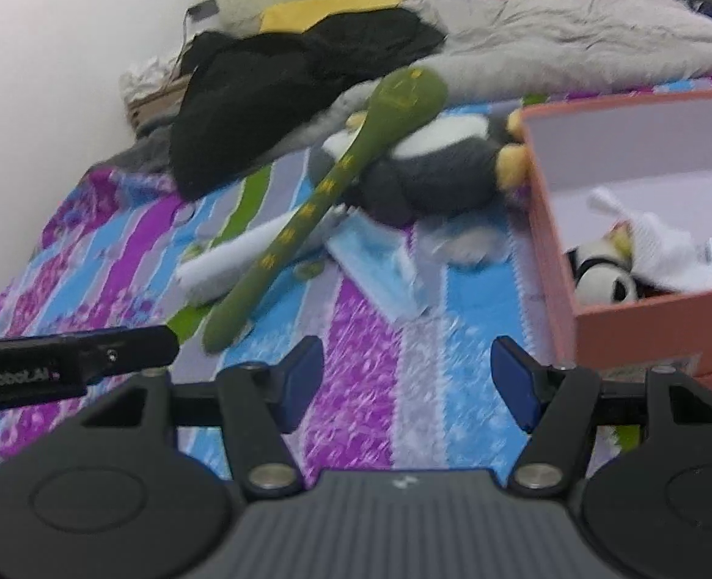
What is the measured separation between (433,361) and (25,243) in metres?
1.600

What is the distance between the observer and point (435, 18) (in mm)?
995

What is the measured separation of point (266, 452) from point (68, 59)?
2041 millimetres

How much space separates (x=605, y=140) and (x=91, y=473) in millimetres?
575

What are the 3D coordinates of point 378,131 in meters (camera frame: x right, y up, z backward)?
(0.025, 0.191, -0.527)

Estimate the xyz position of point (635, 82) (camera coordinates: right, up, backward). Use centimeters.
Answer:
(49.1, 35.9, -63.0)

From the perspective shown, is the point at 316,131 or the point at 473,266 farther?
the point at 316,131

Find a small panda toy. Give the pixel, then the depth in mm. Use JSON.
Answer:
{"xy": [602, 275], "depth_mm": 322}

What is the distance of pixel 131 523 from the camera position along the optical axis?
0.048 metres

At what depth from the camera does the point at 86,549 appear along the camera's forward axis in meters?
0.042

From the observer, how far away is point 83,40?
1474mm

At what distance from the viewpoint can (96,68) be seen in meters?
1.575

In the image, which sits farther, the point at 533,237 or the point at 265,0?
the point at 265,0

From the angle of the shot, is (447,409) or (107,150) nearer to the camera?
(447,409)

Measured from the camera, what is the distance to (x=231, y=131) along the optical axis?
74.2 cm

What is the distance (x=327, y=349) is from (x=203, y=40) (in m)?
1.912

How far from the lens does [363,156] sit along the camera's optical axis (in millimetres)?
525

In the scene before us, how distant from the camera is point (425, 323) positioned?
434mm
